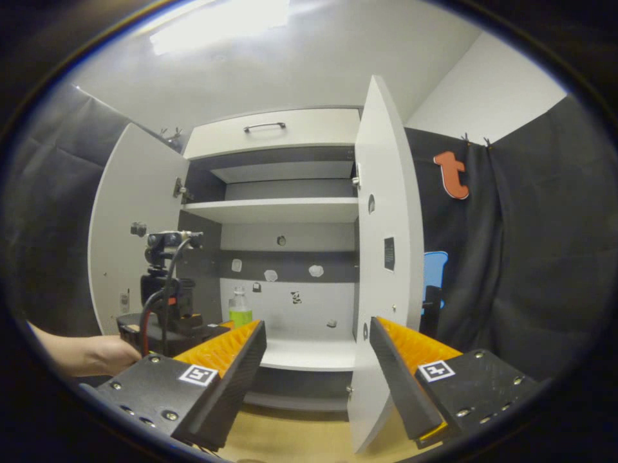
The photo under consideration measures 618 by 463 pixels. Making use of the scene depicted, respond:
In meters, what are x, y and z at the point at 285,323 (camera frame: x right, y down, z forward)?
(-0.088, 0.379, 0.684)

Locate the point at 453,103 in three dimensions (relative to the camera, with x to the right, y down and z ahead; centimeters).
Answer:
(117.3, -121.4, 106.9)

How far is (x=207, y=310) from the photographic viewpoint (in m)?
0.610

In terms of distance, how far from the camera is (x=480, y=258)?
0.716 meters

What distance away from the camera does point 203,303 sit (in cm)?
59.1

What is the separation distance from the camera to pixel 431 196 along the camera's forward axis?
2.581 ft

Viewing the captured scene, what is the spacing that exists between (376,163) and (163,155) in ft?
1.540

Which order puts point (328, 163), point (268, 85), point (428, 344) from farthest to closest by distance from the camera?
point (268, 85) > point (328, 163) > point (428, 344)

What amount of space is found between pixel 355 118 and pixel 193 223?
585 mm

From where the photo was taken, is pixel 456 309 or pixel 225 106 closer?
pixel 456 309

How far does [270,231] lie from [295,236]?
3.71 inches

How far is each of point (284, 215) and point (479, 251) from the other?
88.9 centimetres

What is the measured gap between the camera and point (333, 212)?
549 millimetres

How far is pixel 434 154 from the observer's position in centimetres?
81.4

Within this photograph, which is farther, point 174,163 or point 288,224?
point 288,224

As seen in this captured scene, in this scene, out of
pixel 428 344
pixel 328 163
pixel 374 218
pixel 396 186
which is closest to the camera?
pixel 428 344

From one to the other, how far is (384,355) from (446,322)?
0.938m

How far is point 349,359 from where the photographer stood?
0.465 m

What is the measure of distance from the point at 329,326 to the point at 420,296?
59.7cm

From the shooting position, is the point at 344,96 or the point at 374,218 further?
the point at 344,96

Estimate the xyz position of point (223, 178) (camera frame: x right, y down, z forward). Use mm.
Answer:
(-321, -227, 708)

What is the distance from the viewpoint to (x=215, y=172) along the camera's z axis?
0.647 m

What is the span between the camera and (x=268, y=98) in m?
1.713
